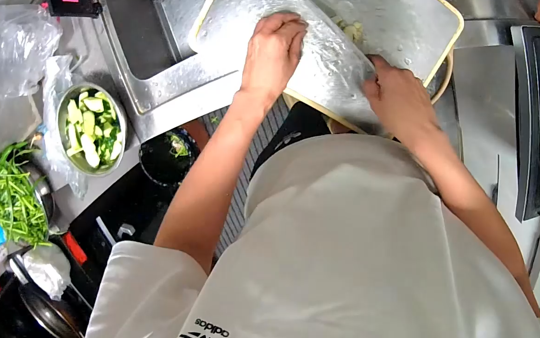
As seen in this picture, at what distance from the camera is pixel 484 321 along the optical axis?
137mm

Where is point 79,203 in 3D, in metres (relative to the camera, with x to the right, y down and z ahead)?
(-0.637, 0.091, 0.793)

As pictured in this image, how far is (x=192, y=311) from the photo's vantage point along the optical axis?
18.0 cm

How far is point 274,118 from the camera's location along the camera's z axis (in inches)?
24.28

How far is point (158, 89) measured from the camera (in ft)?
1.60

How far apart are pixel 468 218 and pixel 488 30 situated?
15.09 inches

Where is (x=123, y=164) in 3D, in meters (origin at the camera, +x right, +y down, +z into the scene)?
(-0.587, -0.033, 1.045)

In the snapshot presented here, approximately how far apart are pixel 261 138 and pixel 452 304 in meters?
0.53

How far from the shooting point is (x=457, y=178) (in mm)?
268

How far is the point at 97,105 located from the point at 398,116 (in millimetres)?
514

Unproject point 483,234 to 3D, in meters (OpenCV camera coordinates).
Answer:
(0.232, 0.063, 0.242)

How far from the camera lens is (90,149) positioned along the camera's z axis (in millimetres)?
482

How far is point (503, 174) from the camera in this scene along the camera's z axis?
2.710 ft

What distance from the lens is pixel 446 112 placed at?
3.849 feet

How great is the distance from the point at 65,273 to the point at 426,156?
96.2 centimetres

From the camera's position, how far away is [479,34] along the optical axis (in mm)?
372
